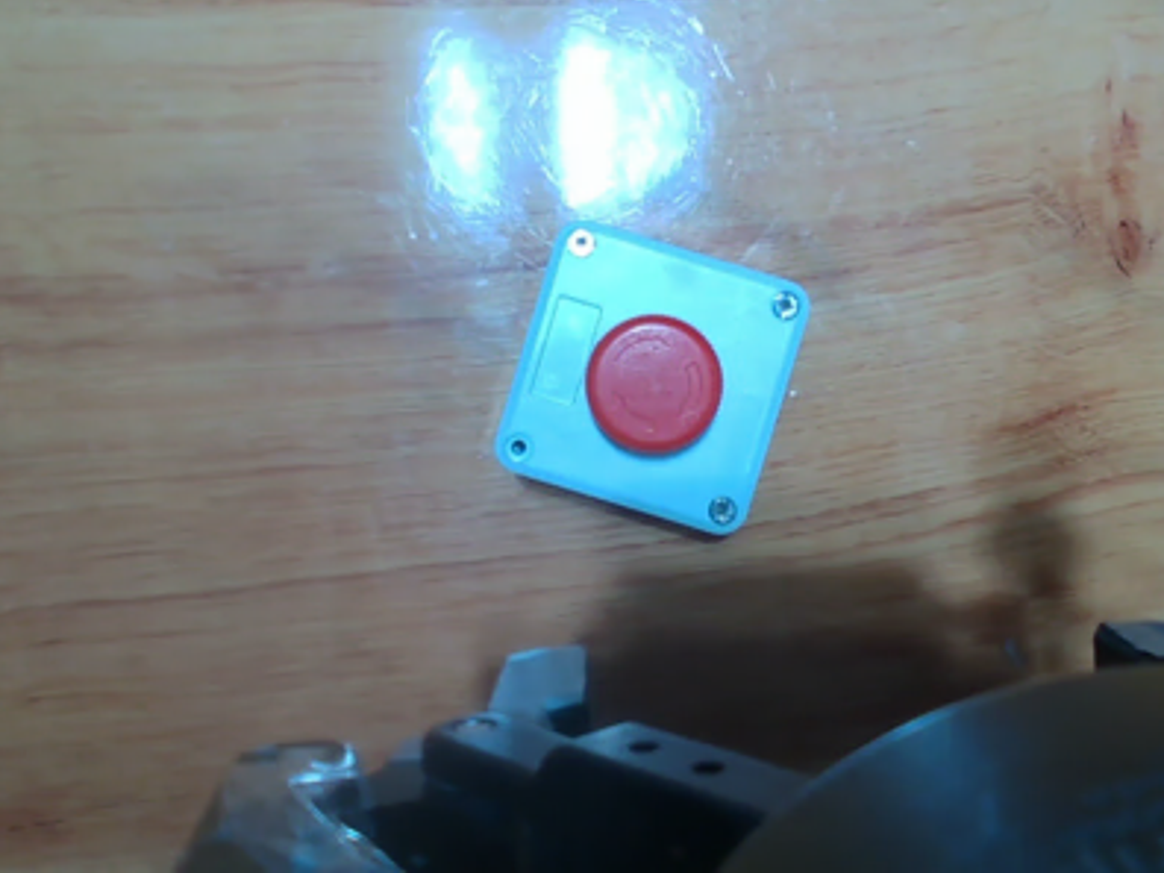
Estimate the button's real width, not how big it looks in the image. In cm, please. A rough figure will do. About 3cm
